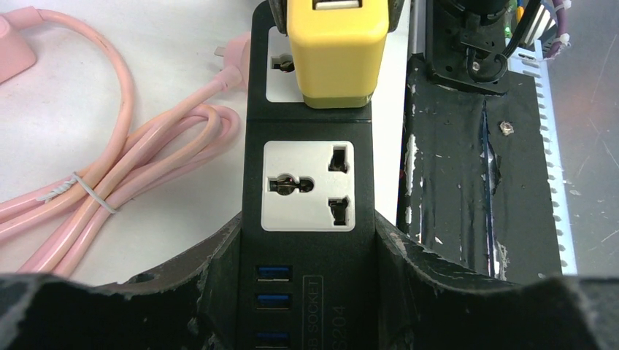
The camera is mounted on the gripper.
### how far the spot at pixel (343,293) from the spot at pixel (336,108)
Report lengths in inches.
3 inches

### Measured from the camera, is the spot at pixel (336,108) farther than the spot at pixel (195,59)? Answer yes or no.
no

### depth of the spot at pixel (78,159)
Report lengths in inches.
7 inches

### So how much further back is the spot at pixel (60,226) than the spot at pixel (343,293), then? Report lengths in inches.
2 inches

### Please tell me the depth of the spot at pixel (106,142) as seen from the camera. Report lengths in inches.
7 inches

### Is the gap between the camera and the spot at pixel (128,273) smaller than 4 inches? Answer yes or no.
no

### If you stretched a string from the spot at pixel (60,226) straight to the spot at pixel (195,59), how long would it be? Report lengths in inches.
5 inches

